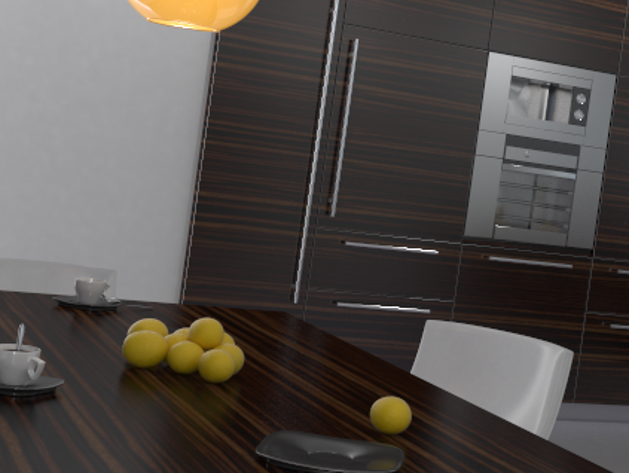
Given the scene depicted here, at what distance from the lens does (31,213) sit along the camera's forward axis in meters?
6.09

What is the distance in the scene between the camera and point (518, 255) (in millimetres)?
6874

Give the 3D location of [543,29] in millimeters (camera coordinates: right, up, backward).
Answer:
(1194, 1086, -6788)

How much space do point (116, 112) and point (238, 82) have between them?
22.5 inches

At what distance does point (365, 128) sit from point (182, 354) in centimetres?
387

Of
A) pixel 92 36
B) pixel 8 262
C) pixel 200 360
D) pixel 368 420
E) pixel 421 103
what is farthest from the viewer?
pixel 421 103

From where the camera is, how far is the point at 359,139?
21.3ft

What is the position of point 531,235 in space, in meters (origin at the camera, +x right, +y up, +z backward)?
(1.14, 0.00, -6.89)

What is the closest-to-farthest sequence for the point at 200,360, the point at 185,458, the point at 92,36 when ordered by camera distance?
1. the point at 185,458
2. the point at 200,360
3. the point at 92,36

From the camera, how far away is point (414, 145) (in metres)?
6.61

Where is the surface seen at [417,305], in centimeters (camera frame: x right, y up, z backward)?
(52, -35, -671)

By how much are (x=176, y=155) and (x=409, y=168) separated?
1166 millimetres

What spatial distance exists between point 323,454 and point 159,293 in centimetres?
420

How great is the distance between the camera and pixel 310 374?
296cm

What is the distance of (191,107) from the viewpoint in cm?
627

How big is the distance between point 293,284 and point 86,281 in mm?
2947

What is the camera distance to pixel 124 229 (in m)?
6.23

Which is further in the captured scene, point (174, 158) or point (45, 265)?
point (174, 158)

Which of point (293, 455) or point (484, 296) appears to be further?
point (484, 296)

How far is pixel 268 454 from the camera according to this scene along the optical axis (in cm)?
209

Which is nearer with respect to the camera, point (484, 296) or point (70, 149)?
point (70, 149)

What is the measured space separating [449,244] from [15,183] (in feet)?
6.99

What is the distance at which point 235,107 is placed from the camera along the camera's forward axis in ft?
20.6
